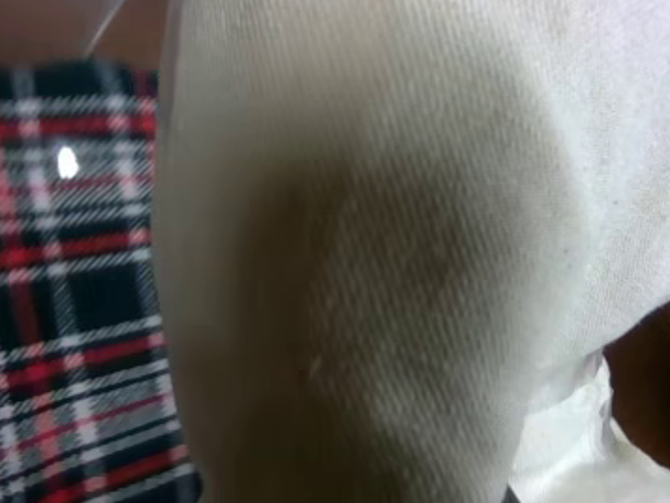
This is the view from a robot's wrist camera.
Compute the depth difference, the spot at (650, 423) minus the spot at (381, 235). Report lengths in centimetres. Leave out the unit.
Answer: 59.2
Is the gap between the camera and the spot at (57, 2) smaller than 30 centimeters?
Answer: Yes.
What's the camera depth reading for the spot at (267, 57) in centimetres? Leave out the unit.
Answer: 7.2
